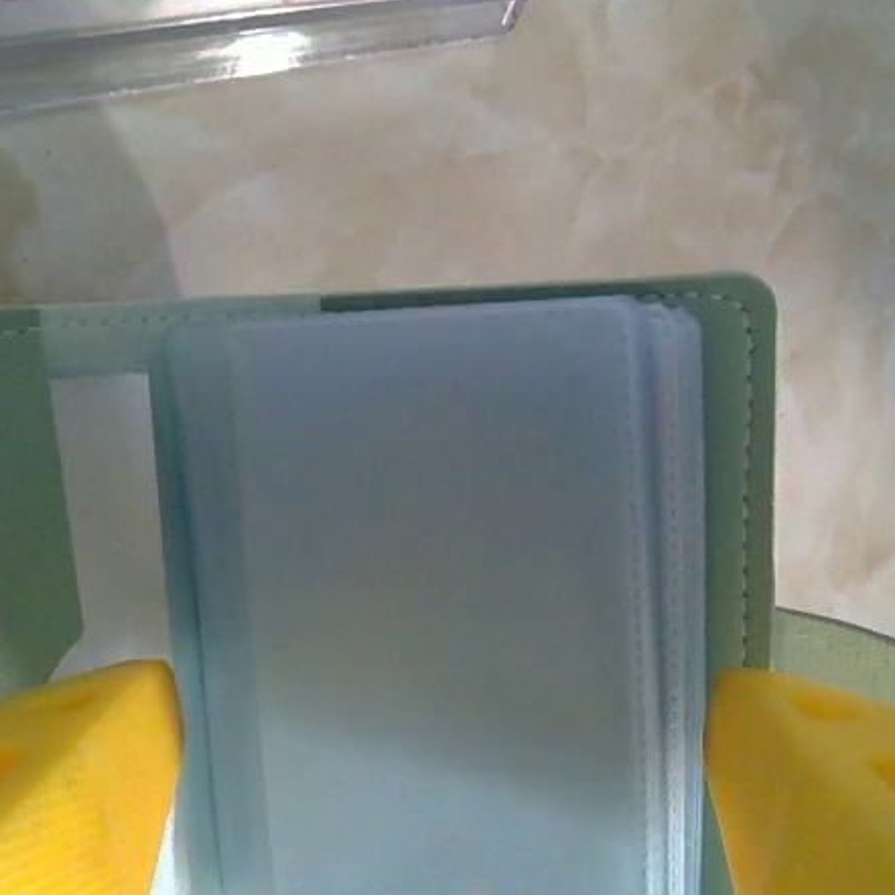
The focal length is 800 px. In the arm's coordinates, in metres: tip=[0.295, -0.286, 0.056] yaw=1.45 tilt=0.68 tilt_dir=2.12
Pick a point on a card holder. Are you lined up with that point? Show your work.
Card holder: at (443, 504)
Going straight down, the gripper lands at: (396, 674)
Error right in the image ≈ 0.004 m
Error up in the image ≈ 0.023 m
Image right, in the arm's axes = (cos(yaw), sin(yaw)) = (cos(1.45), sin(1.45)) = (0.121, 0.993)
Image up, in the arm's axes = (-sin(yaw), cos(yaw)) = (-0.993, 0.121)
Move = error right * image right + error up * image up = 0.004 * (0.121, 0.993) + 0.023 * (-0.993, 0.121) = (-0.022, 0.007) m
Goal = tip + move = (0.295, -0.286) + (-0.022, 0.007) = (0.273, -0.279) m
Length of the move = sqrt((-0.022)^2 + 0.007^2) = 0.023 m
Lined up (within 0.02 m)? 0.023 >= 0.02, so no
